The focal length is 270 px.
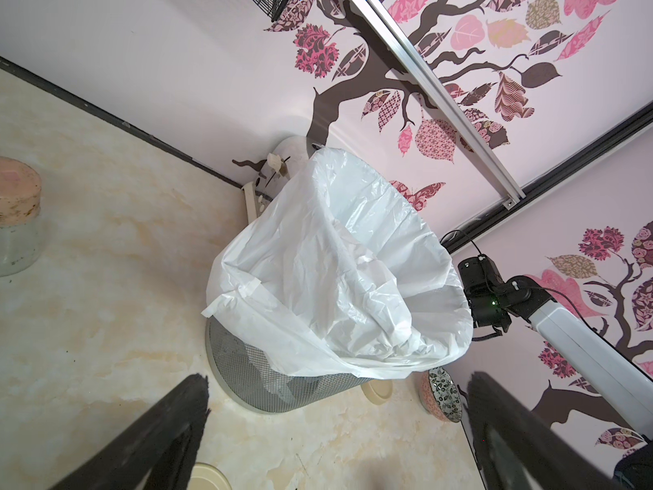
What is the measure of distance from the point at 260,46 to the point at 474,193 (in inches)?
27.82

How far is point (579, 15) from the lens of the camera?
492mm

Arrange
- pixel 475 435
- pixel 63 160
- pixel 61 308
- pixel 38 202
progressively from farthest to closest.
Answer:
pixel 63 160 > pixel 61 308 > pixel 38 202 > pixel 475 435

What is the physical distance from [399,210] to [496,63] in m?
0.403

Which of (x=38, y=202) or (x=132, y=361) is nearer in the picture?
(x=38, y=202)

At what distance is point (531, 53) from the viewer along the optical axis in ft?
1.753

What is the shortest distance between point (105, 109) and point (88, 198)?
0.699ft

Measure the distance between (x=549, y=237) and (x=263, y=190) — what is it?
79.9cm

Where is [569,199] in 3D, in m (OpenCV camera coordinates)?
(0.692, -0.122, 0.750)

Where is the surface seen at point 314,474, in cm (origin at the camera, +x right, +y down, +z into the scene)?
(-1.6, 30.2, 39.5)

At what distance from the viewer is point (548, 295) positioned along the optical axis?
44.6 centimetres

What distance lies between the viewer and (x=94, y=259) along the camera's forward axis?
349 millimetres

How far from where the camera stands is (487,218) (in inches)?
35.26

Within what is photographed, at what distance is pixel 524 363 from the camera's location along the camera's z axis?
73.0 cm

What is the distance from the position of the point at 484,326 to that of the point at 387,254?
10.20 inches

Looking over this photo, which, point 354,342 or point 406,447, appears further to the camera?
point 406,447

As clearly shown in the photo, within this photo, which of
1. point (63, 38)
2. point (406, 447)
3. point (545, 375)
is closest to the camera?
point (63, 38)

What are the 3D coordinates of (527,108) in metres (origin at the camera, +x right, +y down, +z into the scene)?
(0.482, -0.307, 0.625)

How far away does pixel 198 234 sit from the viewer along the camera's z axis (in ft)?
1.544

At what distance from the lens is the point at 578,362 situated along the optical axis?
0.401 metres

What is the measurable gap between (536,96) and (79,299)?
0.906 meters

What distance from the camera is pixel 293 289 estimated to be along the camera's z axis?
0.239 m

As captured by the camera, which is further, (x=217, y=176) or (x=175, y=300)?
(x=217, y=176)
